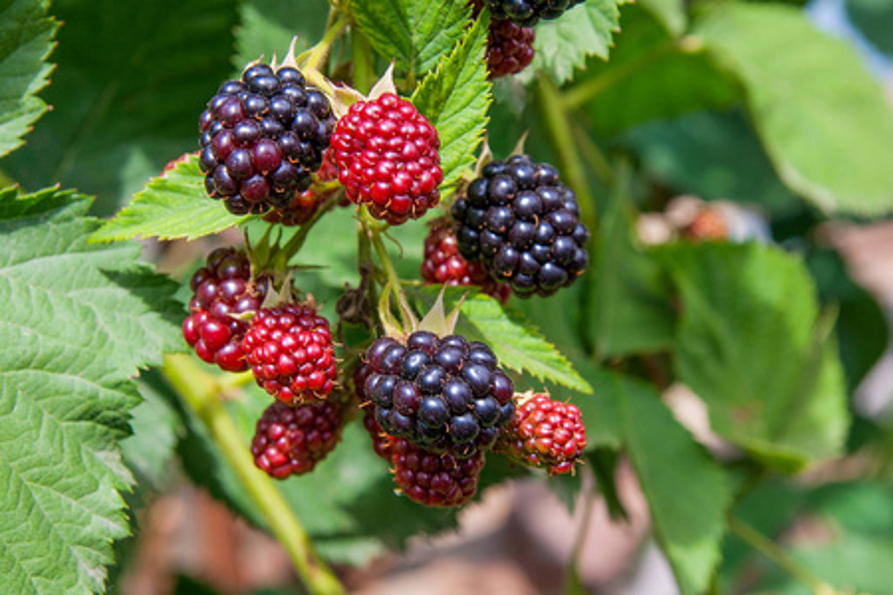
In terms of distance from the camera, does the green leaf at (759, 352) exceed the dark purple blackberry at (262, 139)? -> yes
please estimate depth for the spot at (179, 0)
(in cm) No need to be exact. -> 28 centimeters
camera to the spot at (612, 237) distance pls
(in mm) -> 289 millimeters
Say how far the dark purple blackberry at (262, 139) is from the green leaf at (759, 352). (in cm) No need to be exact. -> 15 centimeters
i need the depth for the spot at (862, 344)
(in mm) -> 387 millimeters
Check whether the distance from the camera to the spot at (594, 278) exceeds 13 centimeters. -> yes
